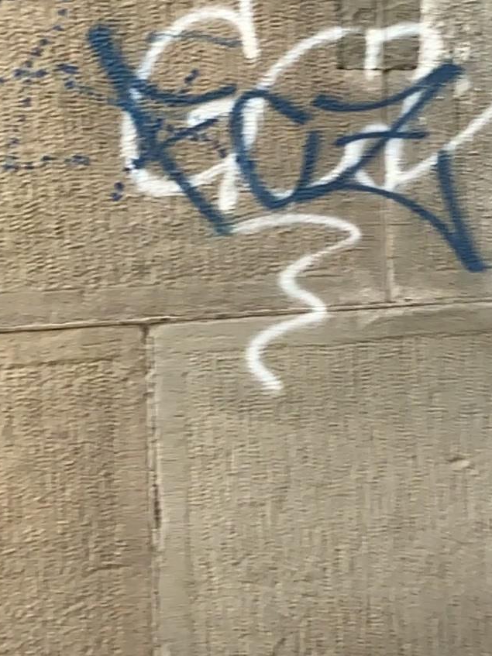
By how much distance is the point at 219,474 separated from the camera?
8.22ft

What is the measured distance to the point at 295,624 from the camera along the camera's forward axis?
8.51 feet

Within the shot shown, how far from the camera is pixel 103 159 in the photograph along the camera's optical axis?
236 centimetres

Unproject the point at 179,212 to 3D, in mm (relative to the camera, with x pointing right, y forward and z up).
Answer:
(-130, 2413, 225)

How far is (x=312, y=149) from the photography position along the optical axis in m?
2.47

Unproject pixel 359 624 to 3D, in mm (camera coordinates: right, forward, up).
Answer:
(238, 2637, -618)

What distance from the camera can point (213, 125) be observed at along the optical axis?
241 centimetres

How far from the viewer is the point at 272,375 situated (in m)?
2.51

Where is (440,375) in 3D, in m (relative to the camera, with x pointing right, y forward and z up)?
(0.41, 2.61, -0.10)

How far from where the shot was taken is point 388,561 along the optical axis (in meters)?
2.64

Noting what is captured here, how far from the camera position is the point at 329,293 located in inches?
99.2

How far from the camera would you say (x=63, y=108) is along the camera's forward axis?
91.6 inches
